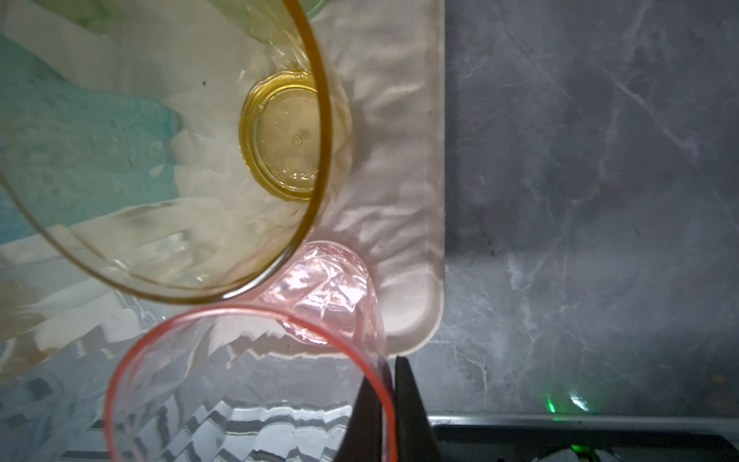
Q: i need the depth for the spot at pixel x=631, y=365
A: 16.6 cm
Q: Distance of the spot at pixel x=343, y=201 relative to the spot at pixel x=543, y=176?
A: 11.3 cm
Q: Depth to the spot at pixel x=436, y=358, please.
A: 17.4 cm
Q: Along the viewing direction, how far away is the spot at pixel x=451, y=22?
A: 13.1 cm
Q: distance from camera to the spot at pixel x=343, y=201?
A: 15.2 cm
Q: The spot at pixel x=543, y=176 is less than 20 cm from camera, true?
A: yes
